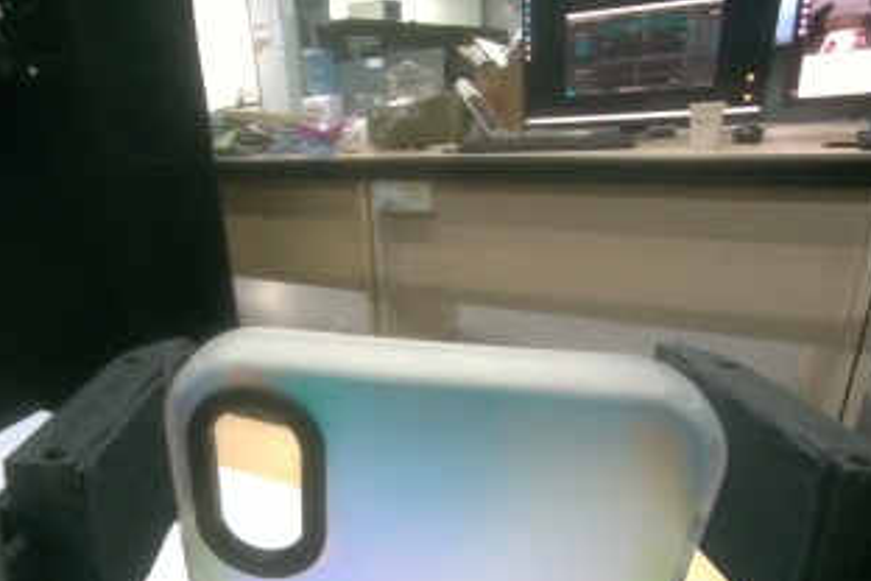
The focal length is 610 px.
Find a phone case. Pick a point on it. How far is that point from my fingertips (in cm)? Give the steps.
Where the fingertips would meet: at (410, 368), depth ≈ 11.2 cm
Phone case: at (512, 467), depth ≈ 7.8 cm
Ahead = object depth - fingertip depth = 7.8 - 11.2 = -3.4 cm
Right of the fingertips ≈ 1.0 cm
Down from the fingertips ≈ 1.1 cm
Total distance = √(ahead² + right² + down²) = √((-3.4)² + 1.0² + 1.1²) = 3.7 cm
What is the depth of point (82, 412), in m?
0.080
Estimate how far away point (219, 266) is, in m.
1.530
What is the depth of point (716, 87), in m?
1.569
